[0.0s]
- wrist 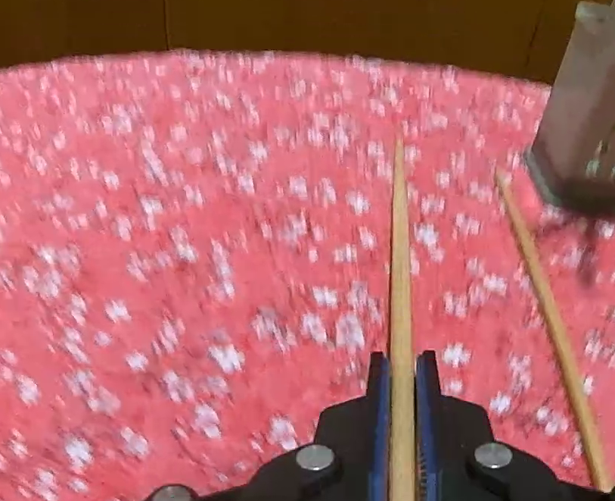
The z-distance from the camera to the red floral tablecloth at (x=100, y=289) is 20.0 cm.
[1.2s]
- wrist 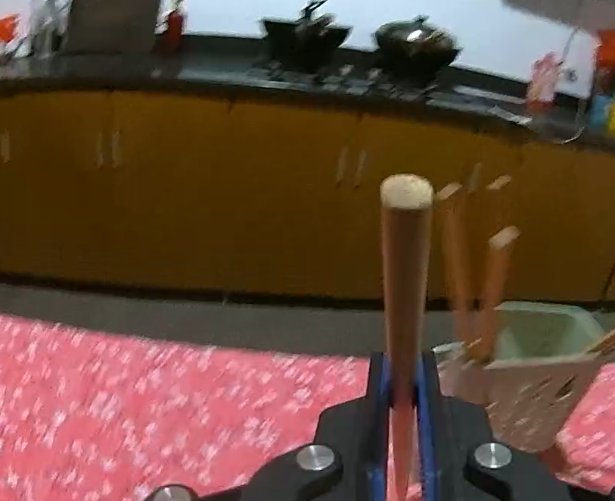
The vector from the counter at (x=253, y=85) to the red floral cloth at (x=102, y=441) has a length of 111.1 cm.
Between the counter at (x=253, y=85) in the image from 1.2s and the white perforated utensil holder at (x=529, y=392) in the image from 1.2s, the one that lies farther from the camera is the counter.
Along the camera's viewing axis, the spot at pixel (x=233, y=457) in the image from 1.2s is 35.2 cm out.
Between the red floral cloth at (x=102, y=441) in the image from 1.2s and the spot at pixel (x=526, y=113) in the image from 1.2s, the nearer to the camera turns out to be the red floral cloth at (x=102, y=441) in the image from 1.2s.
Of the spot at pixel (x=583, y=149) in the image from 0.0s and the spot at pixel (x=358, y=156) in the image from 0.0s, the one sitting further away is the spot at pixel (x=358, y=156) in the image from 0.0s.
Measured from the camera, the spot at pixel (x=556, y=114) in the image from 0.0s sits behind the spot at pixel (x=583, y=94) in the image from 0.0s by 3.0 cm.
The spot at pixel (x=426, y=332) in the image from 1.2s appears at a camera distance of 156.6 cm.
